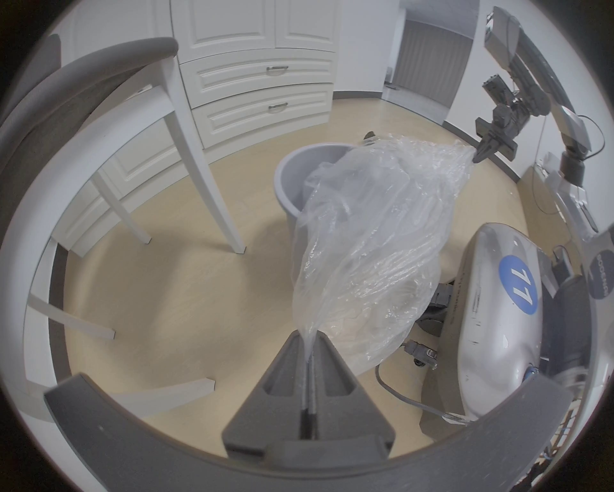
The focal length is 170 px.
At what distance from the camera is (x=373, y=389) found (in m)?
0.264

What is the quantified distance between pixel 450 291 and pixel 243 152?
91.7 cm

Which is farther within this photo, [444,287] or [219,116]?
[219,116]

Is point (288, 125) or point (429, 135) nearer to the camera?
point (288, 125)

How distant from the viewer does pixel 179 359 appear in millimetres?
272

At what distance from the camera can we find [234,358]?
0.290 m

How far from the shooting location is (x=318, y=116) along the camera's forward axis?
85.4cm

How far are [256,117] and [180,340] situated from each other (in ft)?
2.926

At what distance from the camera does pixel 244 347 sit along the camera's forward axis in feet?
1.001

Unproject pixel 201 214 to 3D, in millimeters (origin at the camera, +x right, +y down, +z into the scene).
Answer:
(-349, -107, 492)

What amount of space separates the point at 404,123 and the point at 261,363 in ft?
6.106

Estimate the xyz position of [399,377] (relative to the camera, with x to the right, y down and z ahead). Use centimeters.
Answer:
(20.5, 28.6, 27.3)

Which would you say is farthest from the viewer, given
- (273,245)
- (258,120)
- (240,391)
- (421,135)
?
(421,135)

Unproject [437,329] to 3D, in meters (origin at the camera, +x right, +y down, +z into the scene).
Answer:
(0.280, 0.177, 0.274)

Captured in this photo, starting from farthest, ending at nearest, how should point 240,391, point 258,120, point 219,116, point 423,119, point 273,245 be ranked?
point 423,119, point 258,120, point 219,116, point 273,245, point 240,391

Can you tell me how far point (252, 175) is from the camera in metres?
0.602

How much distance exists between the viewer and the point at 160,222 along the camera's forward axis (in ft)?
1.560

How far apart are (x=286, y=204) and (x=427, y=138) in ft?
4.969

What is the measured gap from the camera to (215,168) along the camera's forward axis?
0.636 meters

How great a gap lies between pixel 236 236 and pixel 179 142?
0.232 metres

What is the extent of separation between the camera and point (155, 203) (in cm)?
52.7

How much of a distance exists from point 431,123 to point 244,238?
232.1 centimetres

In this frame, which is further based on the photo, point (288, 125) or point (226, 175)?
point (288, 125)
